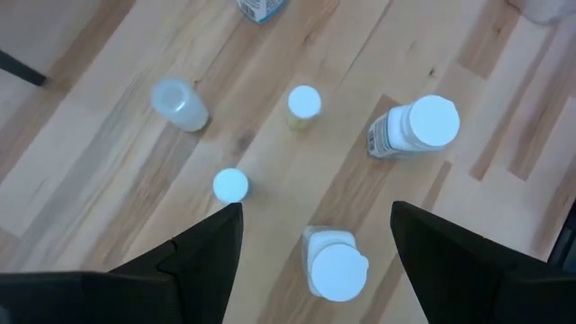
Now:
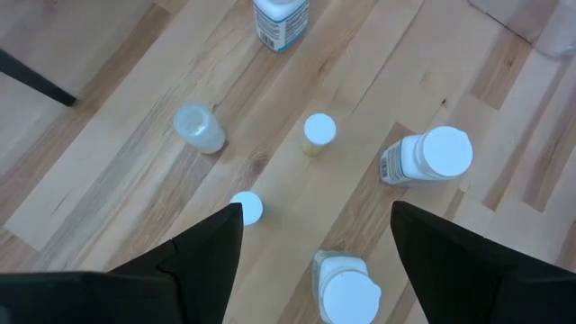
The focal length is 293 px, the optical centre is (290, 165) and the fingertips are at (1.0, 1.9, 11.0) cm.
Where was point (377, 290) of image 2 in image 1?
[365, 261]
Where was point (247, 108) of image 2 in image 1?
[230, 83]
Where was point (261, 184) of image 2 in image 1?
[247, 161]
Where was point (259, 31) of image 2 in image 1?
[239, 1]
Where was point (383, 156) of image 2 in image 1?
[371, 129]
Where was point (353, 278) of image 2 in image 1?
[341, 250]
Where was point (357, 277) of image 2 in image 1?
[345, 250]
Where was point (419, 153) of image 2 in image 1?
[406, 124]
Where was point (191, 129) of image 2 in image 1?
[171, 106]
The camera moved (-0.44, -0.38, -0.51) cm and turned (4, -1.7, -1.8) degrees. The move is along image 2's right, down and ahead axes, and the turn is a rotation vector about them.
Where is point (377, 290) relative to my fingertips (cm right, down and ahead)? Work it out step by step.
Same point in image 1: (365, 261)
Lens distortion: small
With the camera's turn undone = (365, 261) rotated by (-4, 1.7, 1.8) degrees = (373, 288)
Disparity in x = 373 − 377 = -4 px, too small to triangulate
Depth ≈ 19.8 cm
Right of the camera = (x − centre x) × depth ÷ focal length = (377 − 290) × 19.8 ÷ 293 = 5.9 cm
Down from the camera = (y − centre y) × depth ÷ focal length = (290 − 165) × 19.8 ÷ 293 = 8.4 cm
Offset = (right, down, depth) − fingertips = (5.9, 8.4, 19.8) − (1.0, 1.9, 11.0) = (4.9, 6.5, 8.8) cm
Between the fingers? no
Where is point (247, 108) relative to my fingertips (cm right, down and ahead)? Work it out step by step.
Same point in image 1: (230, 83)
Lens distortion: small
With the camera's turn undone = (230, 83) rotated by (-4, 1.7, 1.8) degrees = (242, 103)
Disparity in x = 242 − 247 = -5 px, too small to triangulate
Depth ≈ 30.4 cm
Right of the camera = (x − centre x) × depth ÷ focal length = (247 − 290) × 30.4 ÷ 293 = -4.5 cm
Down from the camera = (y − centre y) × depth ÷ focal length = (108 − 165) × 30.4 ÷ 293 = -5.9 cm
Offset = (right, down, depth) − fingertips = (-4.5, -5.9, 30.4) − (1.0, 1.9, 11.0) = (-5.5, -7.8, 19.4) cm
Between the fingers? no
